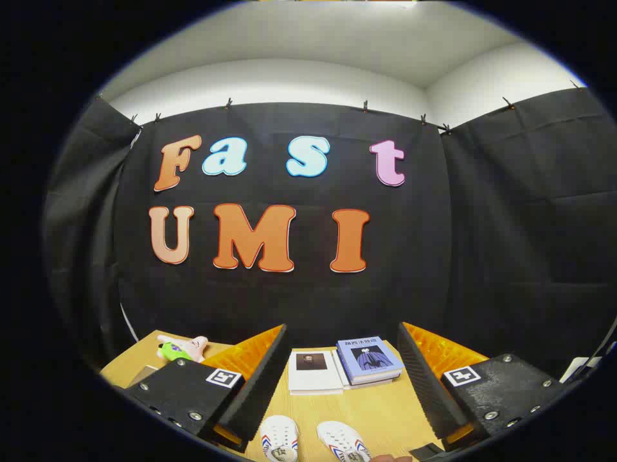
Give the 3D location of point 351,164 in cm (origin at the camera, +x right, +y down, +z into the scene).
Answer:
(18.6, -35.4, 91.3)

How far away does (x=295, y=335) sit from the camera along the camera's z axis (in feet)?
2.698

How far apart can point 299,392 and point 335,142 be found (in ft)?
3.698

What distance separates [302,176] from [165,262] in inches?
31.22

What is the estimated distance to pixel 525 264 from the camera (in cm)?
47.5

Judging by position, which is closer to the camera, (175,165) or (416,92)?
(175,165)

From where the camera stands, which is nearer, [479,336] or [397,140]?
[479,336]

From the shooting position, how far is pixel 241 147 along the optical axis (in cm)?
90.2

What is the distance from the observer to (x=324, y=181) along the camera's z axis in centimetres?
89.6

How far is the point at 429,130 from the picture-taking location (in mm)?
974

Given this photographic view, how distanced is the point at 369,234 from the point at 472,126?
0.935m

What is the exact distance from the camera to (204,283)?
83.0cm

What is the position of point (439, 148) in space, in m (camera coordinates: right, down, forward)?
(0.731, -0.569, 0.960)

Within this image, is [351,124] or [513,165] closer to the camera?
[513,165]

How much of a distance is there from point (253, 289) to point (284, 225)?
334mm

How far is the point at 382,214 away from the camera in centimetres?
89.5

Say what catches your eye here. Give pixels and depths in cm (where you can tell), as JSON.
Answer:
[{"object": "white book", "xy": [314, 373], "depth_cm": 50.5}, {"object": "small plush toy", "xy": [182, 348]}, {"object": "person", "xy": [387, 457]}, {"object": "blue book", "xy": [369, 359], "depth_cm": 48.5}, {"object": "wooden worktop", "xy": [373, 403]}]

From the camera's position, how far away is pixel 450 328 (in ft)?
2.432
